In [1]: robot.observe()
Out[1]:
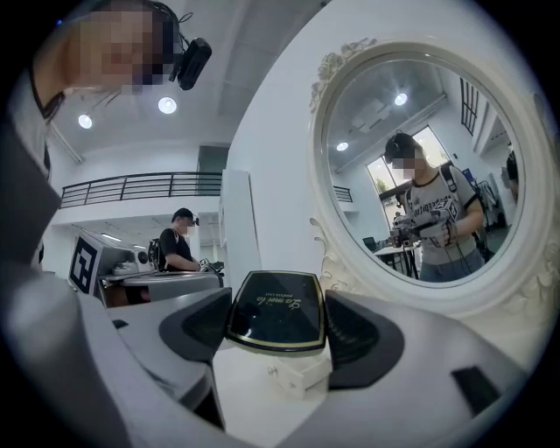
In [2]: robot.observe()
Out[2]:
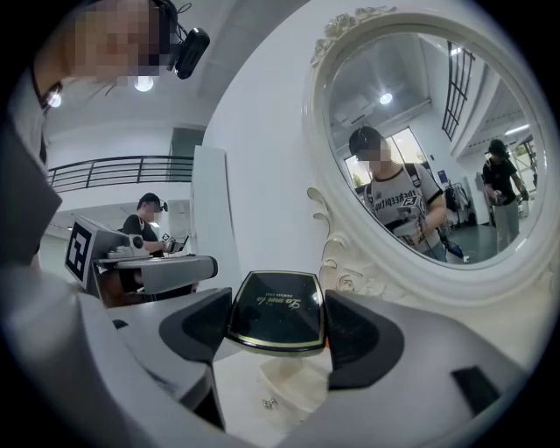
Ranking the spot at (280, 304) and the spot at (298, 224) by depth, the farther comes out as the spot at (298, 224).
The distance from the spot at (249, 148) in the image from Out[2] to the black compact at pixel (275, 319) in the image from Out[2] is 0.70 m.
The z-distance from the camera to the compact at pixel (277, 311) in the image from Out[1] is 0.09 m.
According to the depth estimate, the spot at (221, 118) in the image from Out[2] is 1.22 m from the camera.
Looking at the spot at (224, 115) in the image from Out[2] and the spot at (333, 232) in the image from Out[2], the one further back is the spot at (224, 115) in the image from Out[2].
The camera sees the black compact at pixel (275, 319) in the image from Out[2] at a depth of 0.09 m.
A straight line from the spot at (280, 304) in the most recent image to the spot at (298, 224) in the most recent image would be 0.28 m long.
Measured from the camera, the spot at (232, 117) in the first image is 3.38 m away.
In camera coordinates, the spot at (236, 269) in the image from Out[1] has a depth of 0.92 m.
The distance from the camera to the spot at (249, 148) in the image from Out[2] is 0.60 m.
